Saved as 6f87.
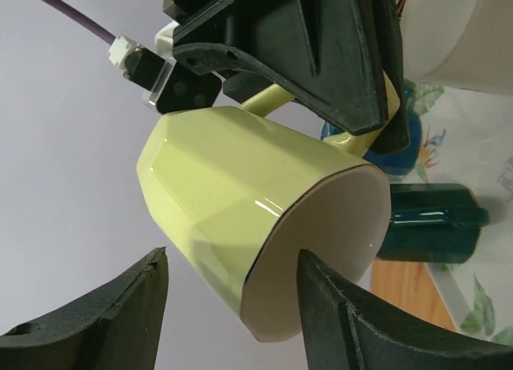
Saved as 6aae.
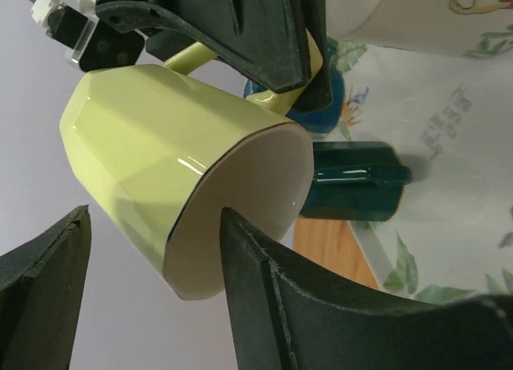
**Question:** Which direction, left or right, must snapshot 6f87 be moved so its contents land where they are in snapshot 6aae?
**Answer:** left

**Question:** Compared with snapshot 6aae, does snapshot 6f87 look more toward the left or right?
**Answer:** left

